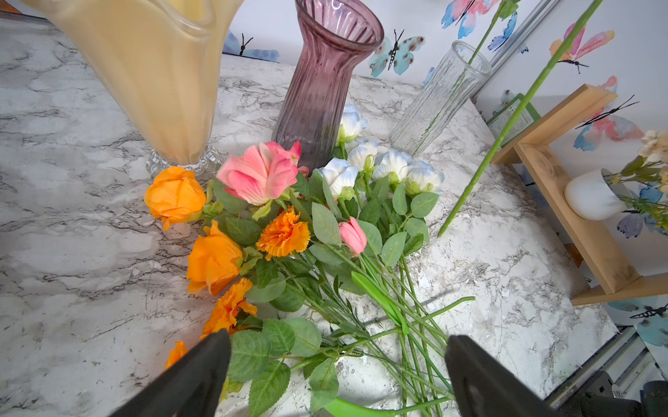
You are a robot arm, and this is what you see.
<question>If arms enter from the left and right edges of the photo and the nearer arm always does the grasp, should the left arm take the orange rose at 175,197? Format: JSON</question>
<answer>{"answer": "yes"}</answer>
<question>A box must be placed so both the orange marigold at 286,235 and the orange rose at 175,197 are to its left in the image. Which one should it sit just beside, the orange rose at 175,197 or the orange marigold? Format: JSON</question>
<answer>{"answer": "the orange marigold"}</answer>
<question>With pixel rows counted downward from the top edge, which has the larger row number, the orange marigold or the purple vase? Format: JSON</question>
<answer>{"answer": "the orange marigold"}</answer>
